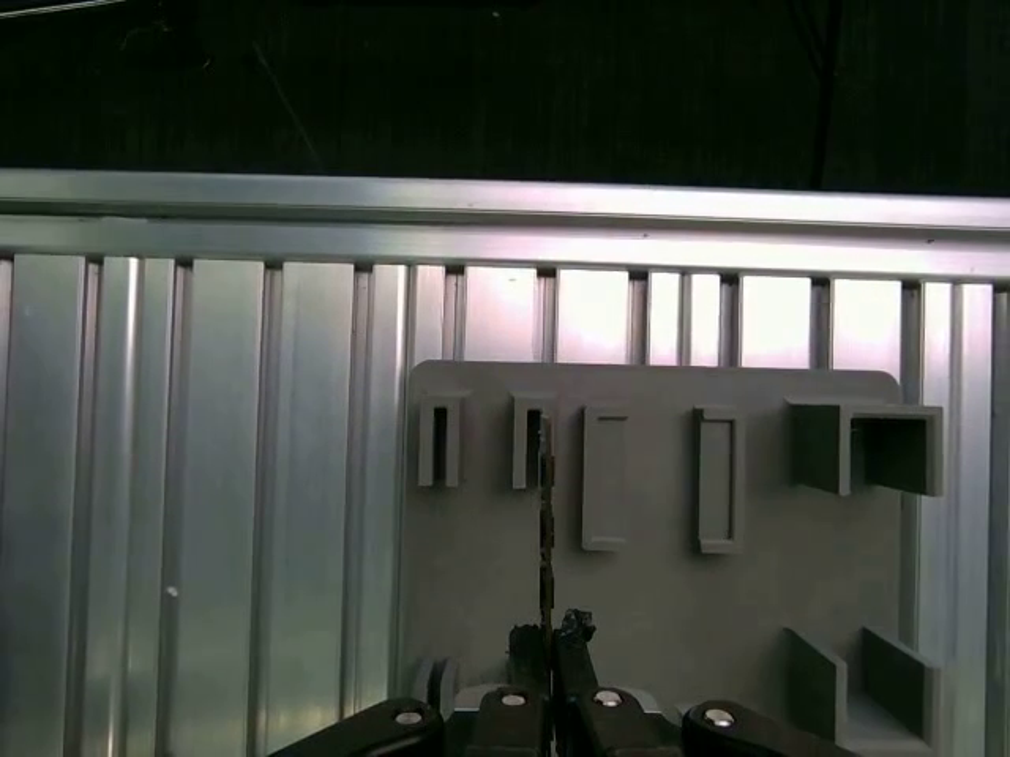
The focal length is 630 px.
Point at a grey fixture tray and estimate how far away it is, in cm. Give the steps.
Pixel: (728, 511)
Edge pixels: (403, 552), (898, 564)
Size in the image = √((898 − 403)² + (564 − 552)²) = 495 px
True size ≈ 20.9 cm
Distance from the camera = focal length × true size ÷ size in the image = 630 × 20.9 ÷ 495 = 26.6 cm
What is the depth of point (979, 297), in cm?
26.9
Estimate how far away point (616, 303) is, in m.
0.27
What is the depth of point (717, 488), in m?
0.25
